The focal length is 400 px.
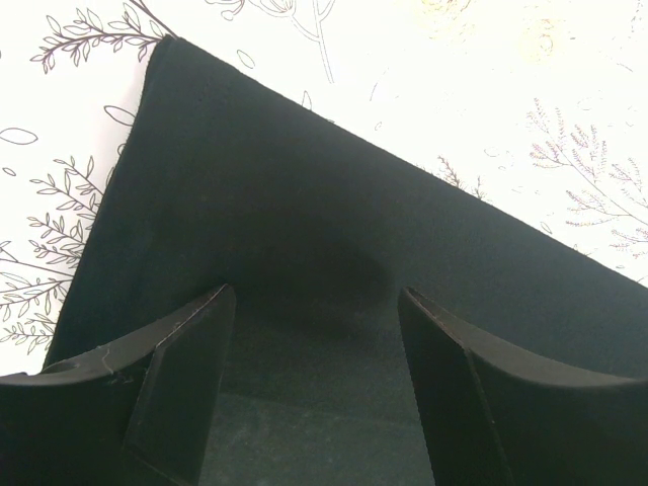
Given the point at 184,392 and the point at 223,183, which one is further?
the point at 223,183

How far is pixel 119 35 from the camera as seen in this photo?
11.7cm

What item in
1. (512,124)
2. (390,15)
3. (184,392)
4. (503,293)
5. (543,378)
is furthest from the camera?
(503,293)

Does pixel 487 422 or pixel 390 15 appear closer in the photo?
pixel 487 422

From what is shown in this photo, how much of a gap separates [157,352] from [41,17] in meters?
0.102

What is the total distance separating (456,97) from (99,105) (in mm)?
120

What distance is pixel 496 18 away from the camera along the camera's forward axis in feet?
0.441

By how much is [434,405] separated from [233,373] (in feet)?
0.289

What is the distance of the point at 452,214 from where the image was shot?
6.18 inches

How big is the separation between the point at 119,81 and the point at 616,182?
19.5cm

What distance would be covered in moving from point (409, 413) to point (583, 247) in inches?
4.36

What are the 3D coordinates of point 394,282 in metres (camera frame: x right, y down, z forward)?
(0.032, 0.015, 0.164)

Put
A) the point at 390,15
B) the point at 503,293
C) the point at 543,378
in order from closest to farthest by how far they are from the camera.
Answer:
1. the point at 543,378
2. the point at 390,15
3. the point at 503,293

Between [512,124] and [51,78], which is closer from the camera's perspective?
[51,78]

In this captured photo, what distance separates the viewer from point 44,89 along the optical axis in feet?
0.387

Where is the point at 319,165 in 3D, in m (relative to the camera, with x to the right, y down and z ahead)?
(0.001, -0.029, 0.140)

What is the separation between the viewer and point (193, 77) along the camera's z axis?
0.124m

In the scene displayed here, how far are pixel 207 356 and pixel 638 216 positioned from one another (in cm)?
19.2

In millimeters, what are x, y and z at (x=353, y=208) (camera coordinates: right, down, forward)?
(14, -14, 148)

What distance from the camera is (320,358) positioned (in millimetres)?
170

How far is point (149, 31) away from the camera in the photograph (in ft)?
0.386

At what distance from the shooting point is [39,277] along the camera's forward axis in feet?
0.451

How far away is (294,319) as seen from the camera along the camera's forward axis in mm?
161
